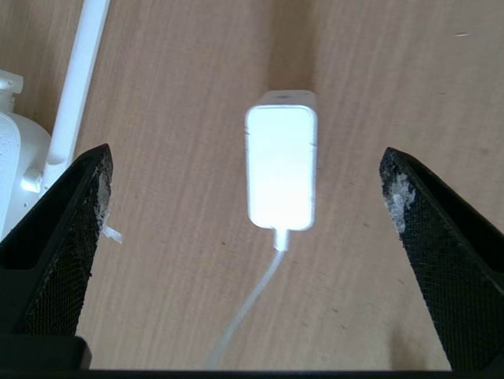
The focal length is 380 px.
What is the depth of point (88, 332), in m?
0.283
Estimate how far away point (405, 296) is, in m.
0.223
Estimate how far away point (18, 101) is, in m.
0.305
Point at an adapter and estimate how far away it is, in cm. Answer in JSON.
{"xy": [282, 165], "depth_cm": 17.4}
